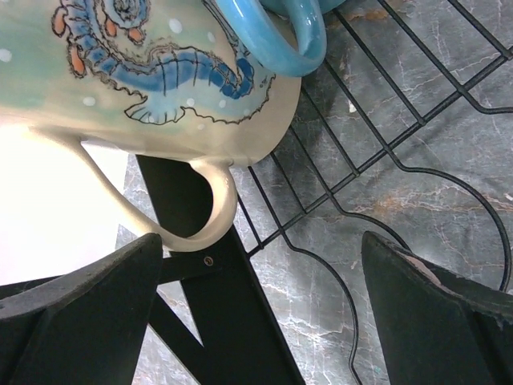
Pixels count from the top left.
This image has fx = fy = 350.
[request] Compute the distance between the fingertips and the coral-patterned cup at (131, 75). In cm, please.
[reply] 8.0 centimetres.
[request] On which side, left or right, of the fingers is the light blue cup at (289, 62)?
[reply] Right.
[request] Compute the distance along the gripper's forward axis from the finger tips to the light blue cup at (289, 62). In cm, please.
[reply] 4.4 centimetres.
